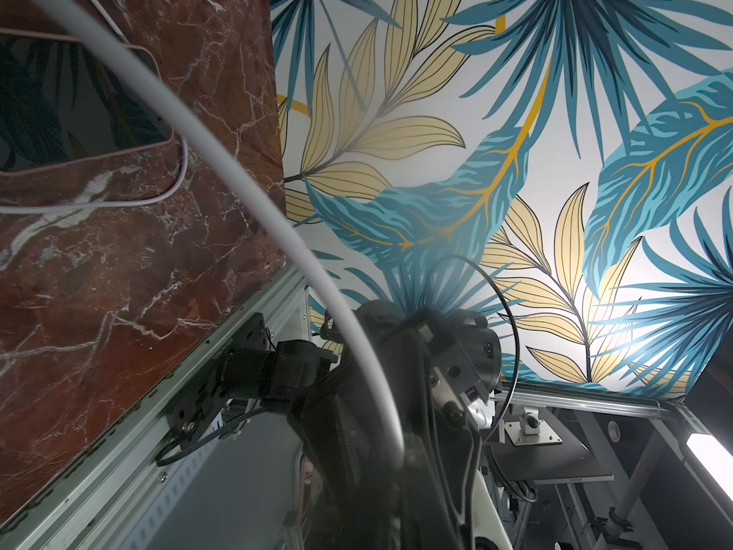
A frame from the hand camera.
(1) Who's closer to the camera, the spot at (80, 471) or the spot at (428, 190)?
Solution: the spot at (80, 471)
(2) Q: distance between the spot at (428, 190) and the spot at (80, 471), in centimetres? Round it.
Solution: 59cm
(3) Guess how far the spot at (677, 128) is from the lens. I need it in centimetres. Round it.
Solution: 49cm
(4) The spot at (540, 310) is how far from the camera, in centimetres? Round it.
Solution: 66cm
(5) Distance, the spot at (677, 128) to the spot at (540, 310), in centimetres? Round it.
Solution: 39cm
